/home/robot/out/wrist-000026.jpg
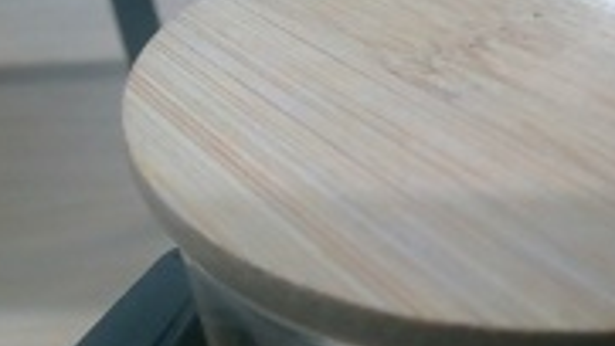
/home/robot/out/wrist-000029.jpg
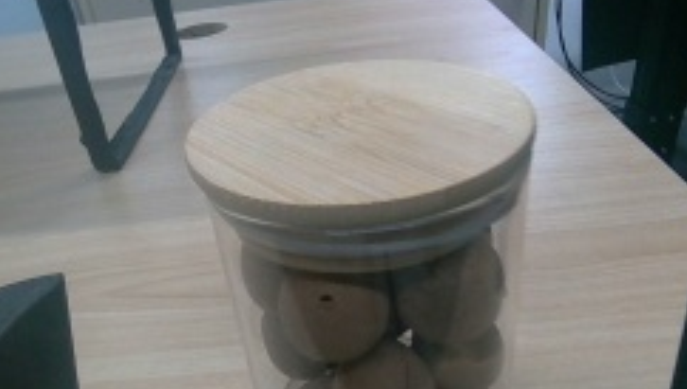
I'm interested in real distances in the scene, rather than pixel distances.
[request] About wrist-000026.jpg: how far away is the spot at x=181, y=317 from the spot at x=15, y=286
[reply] Straight-line distance, the spot at x=15, y=286 to the spot at x=181, y=317: 23.0 cm.
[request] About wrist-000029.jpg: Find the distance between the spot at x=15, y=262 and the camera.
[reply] In camera coordinates, the spot at x=15, y=262 has a depth of 26.4 cm.
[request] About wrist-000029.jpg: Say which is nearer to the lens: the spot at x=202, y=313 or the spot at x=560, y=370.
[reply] Looking at the spot at x=202, y=313 and the spot at x=560, y=370, the camera sits closer to the spot at x=560, y=370.
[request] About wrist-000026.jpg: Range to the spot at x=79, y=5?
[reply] Looking through the camera, the spot at x=79, y=5 is about 51.6 cm away.
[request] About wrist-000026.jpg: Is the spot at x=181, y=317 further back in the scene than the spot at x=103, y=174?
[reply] no
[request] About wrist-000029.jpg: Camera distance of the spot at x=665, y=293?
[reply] The range from the camera to the spot at x=665, y=293 is 21.8 cm.
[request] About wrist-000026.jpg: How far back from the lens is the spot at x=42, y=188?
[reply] Measured from the camera, the spot at x=42, y=188 is 34.6 cm away.
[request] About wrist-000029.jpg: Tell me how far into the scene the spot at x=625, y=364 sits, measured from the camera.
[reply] In camera coordinates, the spot at x=625, y=364 has a depth of 19.0 cm.
